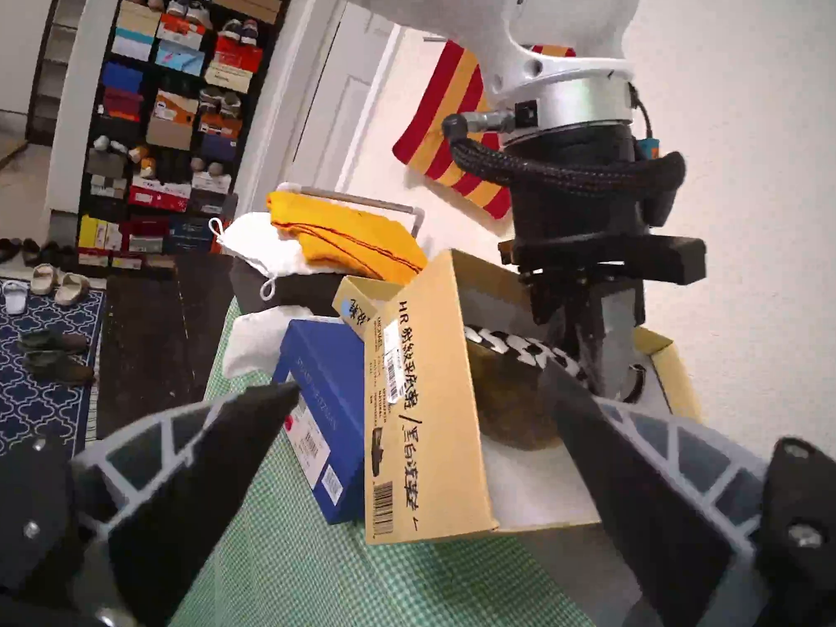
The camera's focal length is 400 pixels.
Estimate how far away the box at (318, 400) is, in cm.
36.1
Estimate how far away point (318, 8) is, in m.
1.551
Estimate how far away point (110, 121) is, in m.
1.617
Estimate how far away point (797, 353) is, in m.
0.342
